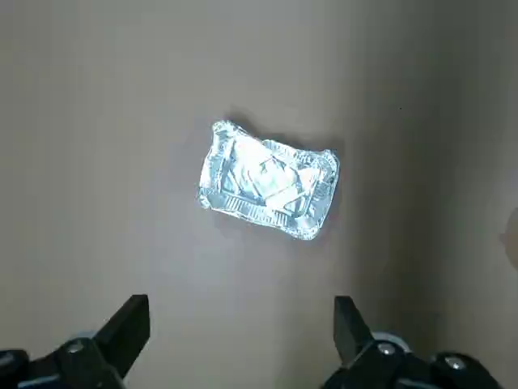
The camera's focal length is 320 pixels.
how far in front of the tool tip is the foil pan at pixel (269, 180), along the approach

16.3 inches

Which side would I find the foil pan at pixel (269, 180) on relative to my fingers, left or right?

Right

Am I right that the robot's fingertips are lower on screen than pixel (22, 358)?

No

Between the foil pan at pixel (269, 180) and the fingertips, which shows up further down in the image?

The fingertips

